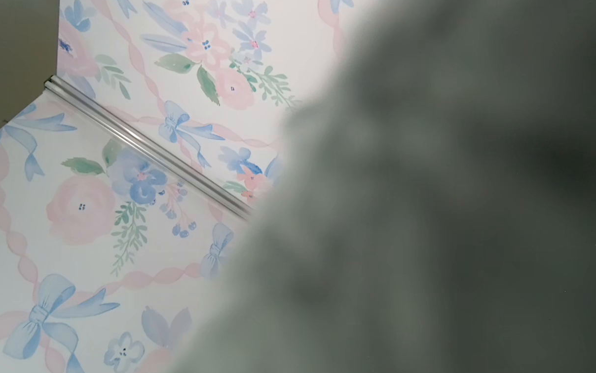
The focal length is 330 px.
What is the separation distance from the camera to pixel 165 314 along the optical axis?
78.6 centimetres

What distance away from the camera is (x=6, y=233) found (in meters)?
0.673

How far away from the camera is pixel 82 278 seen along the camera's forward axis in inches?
28.27

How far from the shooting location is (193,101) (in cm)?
71.5

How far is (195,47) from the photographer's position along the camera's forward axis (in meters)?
0.603

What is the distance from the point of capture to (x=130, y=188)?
2.737 ft

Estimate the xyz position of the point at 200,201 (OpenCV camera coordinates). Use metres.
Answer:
(-0.272, 0.037, 0.924)

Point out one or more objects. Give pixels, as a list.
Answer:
- grey blanket (508, 225)

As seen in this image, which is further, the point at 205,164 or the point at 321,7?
the point at 205,164

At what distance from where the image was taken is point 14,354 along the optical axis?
62.3 cm

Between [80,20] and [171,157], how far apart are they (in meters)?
0.360

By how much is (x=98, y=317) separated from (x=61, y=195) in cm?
26.8

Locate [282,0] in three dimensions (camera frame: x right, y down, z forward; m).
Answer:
(-0.024, -0.257, 0.474)

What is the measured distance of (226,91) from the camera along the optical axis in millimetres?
660

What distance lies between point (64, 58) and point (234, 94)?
1.467 ft

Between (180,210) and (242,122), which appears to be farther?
(180,210)

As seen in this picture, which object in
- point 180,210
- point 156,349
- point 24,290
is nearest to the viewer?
point 24,290

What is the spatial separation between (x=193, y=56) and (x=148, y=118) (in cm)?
27.6
